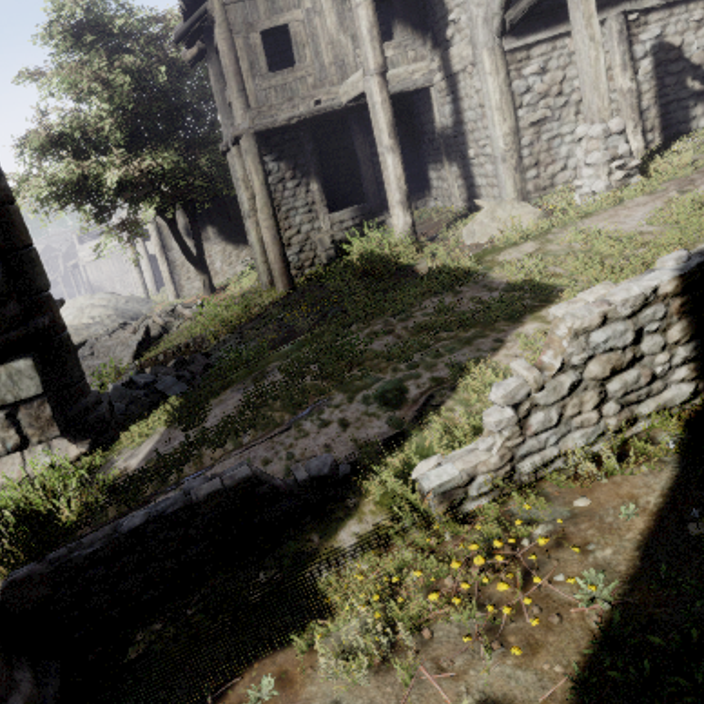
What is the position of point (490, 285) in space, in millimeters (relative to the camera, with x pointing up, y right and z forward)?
(835, 1649, 7297)

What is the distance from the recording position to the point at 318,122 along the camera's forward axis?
15.1m

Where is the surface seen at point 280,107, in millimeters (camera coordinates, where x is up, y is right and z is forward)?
(5680, -1690, 12974)

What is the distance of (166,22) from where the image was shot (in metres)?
18.2

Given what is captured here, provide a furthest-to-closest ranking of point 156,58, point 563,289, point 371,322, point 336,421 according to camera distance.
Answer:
point 156,58 → point 371,322 → point 563,289 → point 336,421

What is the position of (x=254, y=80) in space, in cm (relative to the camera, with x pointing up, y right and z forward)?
(626, -226, 1277)

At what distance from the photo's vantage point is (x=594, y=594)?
3185mm

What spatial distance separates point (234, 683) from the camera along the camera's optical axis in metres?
3.53

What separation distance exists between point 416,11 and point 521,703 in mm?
13933

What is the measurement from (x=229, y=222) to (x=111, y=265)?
110 ft

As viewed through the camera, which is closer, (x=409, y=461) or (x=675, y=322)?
(x=675, y=322)

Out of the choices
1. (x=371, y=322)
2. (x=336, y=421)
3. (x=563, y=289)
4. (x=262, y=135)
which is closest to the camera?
(x=336, y=421)

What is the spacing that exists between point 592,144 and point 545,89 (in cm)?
259

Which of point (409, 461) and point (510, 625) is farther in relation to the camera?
point (409, 461)

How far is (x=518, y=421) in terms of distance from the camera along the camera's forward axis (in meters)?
3.86

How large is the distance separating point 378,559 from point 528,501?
104 centimetres

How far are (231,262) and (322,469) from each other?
28413 millimetres

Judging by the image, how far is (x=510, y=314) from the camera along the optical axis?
245 inches

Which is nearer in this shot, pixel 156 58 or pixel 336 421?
pixel 336 421

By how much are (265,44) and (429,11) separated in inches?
239

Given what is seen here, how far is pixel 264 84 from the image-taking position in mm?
12760

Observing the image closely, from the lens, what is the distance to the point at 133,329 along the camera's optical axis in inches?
711

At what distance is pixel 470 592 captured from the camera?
3.52m
